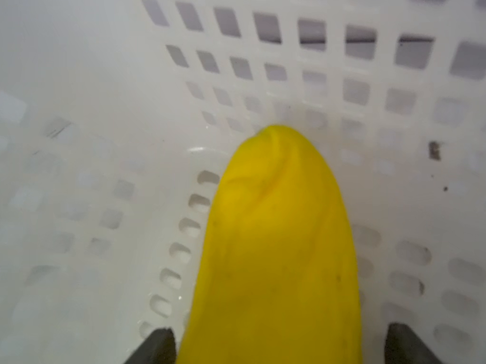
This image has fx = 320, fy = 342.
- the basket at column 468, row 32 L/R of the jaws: right
